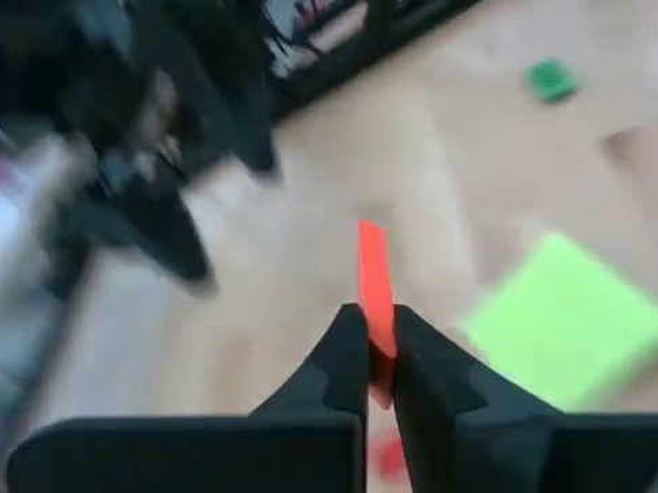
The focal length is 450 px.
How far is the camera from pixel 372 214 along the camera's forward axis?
36.6 cm

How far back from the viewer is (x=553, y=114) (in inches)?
12.09

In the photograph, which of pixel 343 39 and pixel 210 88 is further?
pixel 343 39

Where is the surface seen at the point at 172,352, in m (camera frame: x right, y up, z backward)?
(-0.152, -0.103, -0.433)

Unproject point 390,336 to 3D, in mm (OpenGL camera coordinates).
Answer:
(13, -19, -93)

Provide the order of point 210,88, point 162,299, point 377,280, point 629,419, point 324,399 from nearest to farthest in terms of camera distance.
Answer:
point 629,419, point 324,399, point 377,280, point 210,88, point 162,299

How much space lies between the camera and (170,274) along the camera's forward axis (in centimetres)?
20.2

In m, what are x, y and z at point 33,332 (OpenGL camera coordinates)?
(-0.412, -0.120, -0.623)

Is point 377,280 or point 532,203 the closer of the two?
point 377,280

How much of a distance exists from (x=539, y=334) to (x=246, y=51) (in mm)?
194

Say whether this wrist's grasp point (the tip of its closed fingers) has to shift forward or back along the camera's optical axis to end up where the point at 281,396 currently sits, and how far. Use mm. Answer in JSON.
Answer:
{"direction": "back", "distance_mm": 45}

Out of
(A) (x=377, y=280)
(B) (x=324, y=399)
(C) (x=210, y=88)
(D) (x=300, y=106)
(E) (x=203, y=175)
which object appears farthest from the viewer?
(E) (x=203, y=175)

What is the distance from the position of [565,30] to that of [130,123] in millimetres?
334

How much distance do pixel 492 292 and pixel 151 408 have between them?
0.32 m

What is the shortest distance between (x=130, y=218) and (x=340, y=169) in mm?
251

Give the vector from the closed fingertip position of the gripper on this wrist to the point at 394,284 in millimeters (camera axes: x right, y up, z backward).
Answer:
(33, -6, -201)

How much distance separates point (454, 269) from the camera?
28.5cm

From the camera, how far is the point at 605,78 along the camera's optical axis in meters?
0.30

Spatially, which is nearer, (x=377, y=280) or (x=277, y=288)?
(x=377, y=280)

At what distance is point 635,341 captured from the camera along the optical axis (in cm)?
18.6

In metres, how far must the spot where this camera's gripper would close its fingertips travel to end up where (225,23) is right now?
0.15

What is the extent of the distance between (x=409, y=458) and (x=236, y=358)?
1.003 ft

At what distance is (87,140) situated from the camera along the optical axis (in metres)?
0.21

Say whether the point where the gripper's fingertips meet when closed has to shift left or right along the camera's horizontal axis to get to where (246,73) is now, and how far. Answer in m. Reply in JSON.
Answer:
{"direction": "left", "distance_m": 0.050}

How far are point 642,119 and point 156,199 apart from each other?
288mm

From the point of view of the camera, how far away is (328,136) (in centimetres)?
48.4

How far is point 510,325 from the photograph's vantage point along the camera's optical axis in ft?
0.76
